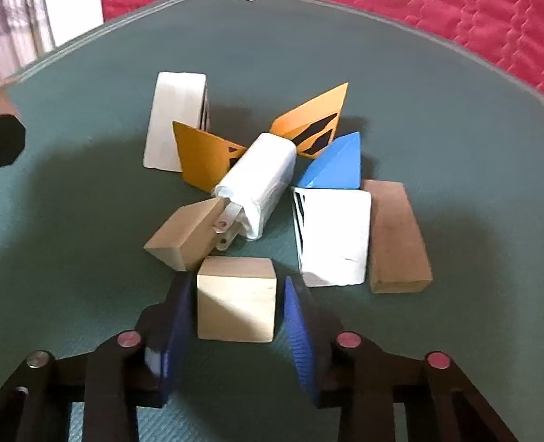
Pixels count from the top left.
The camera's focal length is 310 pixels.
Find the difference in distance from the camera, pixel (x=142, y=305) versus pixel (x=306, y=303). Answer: 21 mm.
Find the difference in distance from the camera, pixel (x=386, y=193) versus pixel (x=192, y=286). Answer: 40 mm.
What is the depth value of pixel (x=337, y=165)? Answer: 143 mm.
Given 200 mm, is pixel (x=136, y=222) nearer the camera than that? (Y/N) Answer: Y.
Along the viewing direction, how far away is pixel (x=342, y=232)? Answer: 133 mm.
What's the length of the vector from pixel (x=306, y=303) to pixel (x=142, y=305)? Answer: 71 mm.
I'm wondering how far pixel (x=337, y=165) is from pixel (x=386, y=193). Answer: 33 mm.
